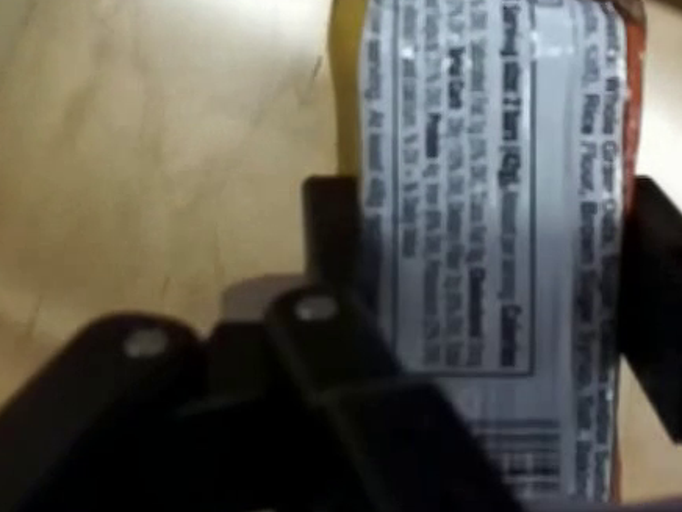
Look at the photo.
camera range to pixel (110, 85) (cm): 34.1
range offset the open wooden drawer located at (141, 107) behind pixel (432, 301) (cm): 18.6
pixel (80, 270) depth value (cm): 34.7
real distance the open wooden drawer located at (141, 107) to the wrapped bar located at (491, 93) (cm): 21.0
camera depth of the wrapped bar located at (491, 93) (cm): 15.1
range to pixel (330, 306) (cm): 12.7
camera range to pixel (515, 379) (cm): 15.9
